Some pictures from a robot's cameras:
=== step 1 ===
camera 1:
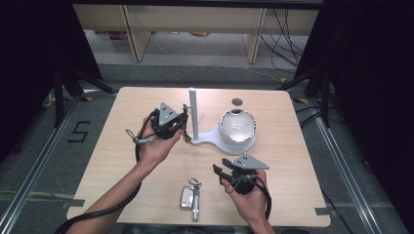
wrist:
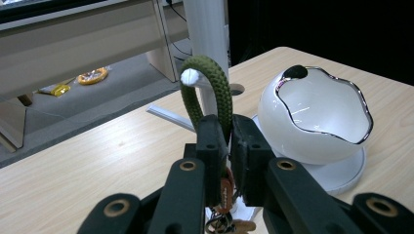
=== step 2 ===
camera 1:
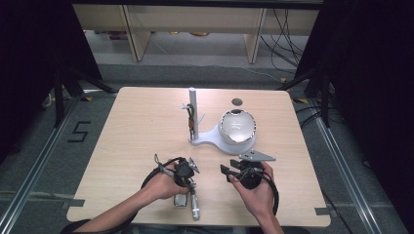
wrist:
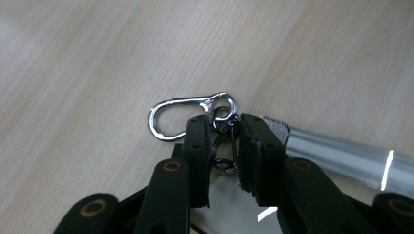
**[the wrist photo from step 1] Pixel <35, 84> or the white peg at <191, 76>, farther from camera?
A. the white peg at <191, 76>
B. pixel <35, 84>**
B

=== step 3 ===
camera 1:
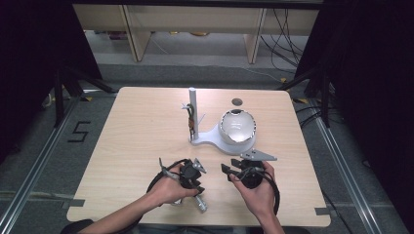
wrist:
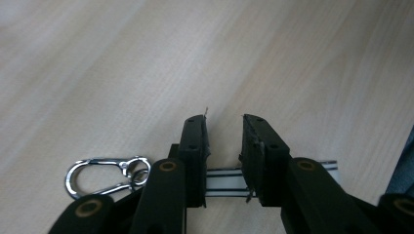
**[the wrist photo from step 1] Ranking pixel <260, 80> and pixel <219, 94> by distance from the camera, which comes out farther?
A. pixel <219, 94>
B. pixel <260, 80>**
B

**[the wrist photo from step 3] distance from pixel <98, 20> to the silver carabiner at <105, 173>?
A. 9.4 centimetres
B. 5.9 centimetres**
A

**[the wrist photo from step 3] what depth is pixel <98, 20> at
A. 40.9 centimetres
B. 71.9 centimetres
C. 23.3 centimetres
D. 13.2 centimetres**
D

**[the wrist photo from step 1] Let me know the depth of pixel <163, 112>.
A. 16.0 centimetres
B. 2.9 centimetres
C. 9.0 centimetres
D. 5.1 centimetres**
A

